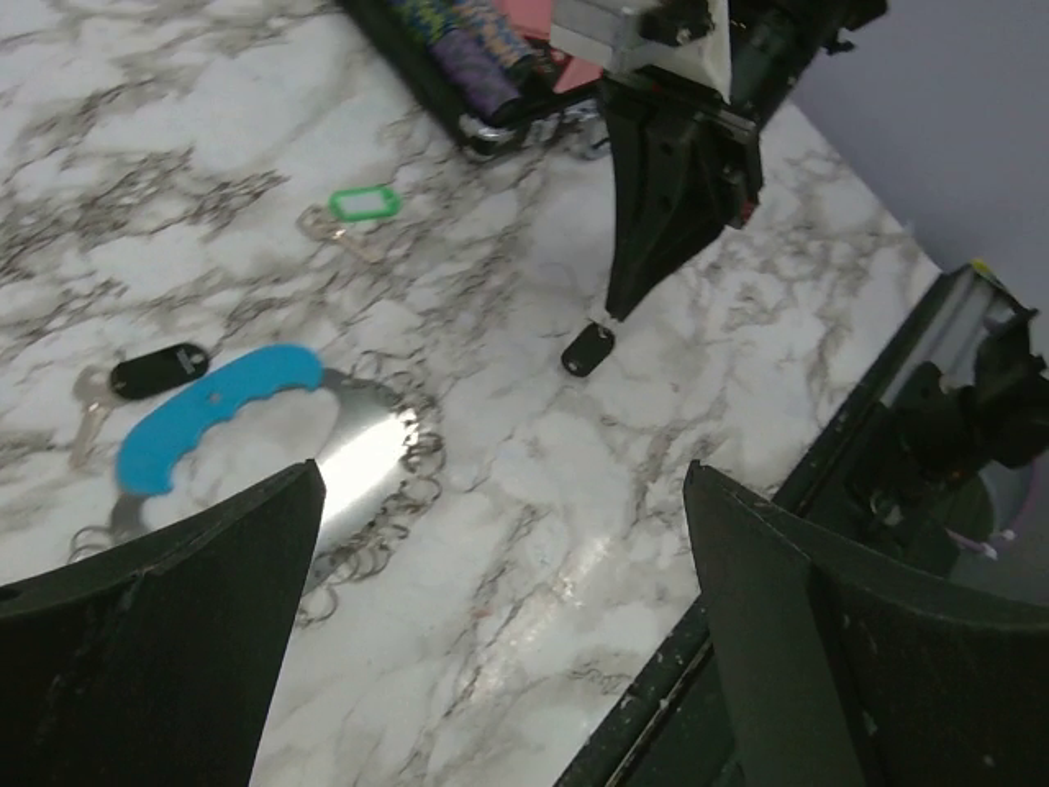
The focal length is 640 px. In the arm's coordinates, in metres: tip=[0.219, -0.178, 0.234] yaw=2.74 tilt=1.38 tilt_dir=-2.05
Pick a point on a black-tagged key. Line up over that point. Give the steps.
Black-tagged key: pixel (172, 368)
Where the gripper would land: (352, 623)
Error right in the image ≈ -0.110 m
Error up in the image ≈ 0.119 m
Image right, in the arm's axes = (cos(yaw), sin(yaw)) = (cos(2.74), sin(2.74)) = (-0.920, 0.391)
Image up, in the arm's axes = (-sin(yaw), cos(yaw)) = (-0.391, -0.920)
Move = error right × image right + error up × image up = -0.110 × (-0.920, 0.391) + 0.119 × (-0.391, -0.920) = (0.055, -0.152) m
Target = tip + move = (0.219, -0.178) + (0.055, -0.152) = (0.274, -0.330) m
Distance to move = √(0.055² + (-0.152)²) = 0.162 m
Lined up before the move (within 0.02 m)? 0.162 ≥ 0.02, so no
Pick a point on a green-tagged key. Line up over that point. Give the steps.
Green-tagged key: pixel (377, 200)
Where the gripper would land: (352, 623)
Error right in the image ≈ -0.021 m (measured in the arm's xy plane; from this camera angle, the point appears right of the landing spot)
Error up in the image ≈ 0.266 m
Image right, in the arm's axes = (cos(yaw), sin(yaw)) = (cos(2.74), sin(2.74)) = (-0.920, 0.391)
Image up, in the arm's axes = (-sin(yaw), cos(yaw)) = (-0.391, -0.920)
Move = error right × image right + error up × image up = -0.021 × (-0.920, 0.391) + 0.266 × (-0.391, -0.920) = (-0.085, -0.253) m
Target = tip + move = (0.219, -0.178) + (-0.085, -0.253) = (0.134, -0.431) m
Distance to move = √((-0.085)² + (-0.253)²) = 0.267 m
Lined up before the move (within 0.02 m)? 0.267 ≥ 0.02, so no
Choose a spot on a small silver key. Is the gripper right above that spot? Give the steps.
Small silver key: pixel (92, 392)
Where the gripper would land: (352, 623)
Error right in the image ≈ -0.142 m
Error up in the image ≈ 0.099 m
Image right, in the arm's axes = (cos(yaw), sin(yaw)) = (cos(2.74), sin(2.74)) = (-0.920, 0.391)
Image up, in the arm's axes = (-sin(yaw), cos(yaw)) = (-0.391, -0.920)
Move = error right × image right + error up × image up = -0.142 × (-0.920, 0.391) + 0.099 × (-0.391, -0.920) = (0.092, -0.147) m
Target = tip + move = (0.219, -0.178) + (0.092, -0.147) = (0.311, -0.325) m
Distance to move = √(0.092² + (-0.147)²) = 0.173 m
Lined up (within 0.02 m)? 0.173 ≥ 0.02, so no
